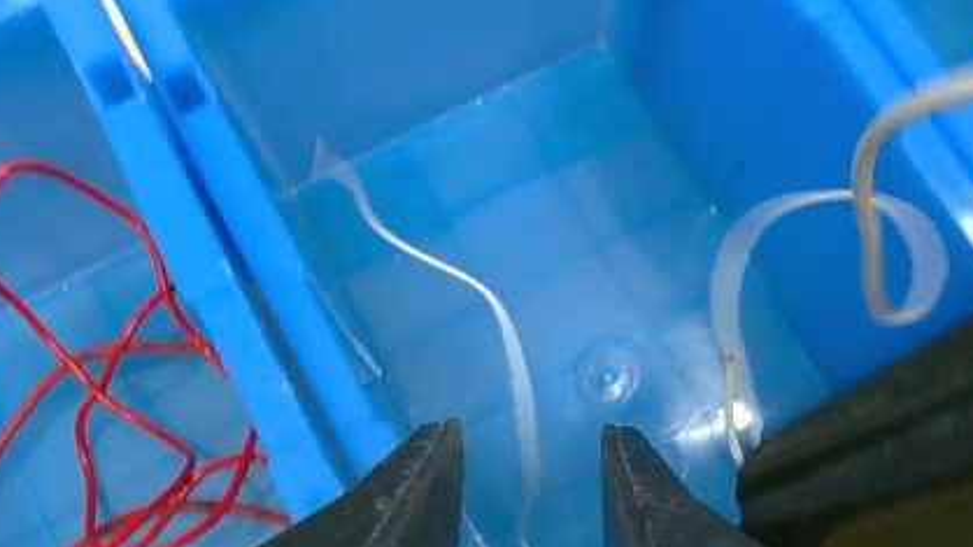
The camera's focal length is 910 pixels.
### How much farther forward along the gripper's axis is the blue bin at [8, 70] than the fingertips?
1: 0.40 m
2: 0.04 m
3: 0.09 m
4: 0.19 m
3

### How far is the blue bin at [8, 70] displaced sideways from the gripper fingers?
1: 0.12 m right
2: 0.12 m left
2

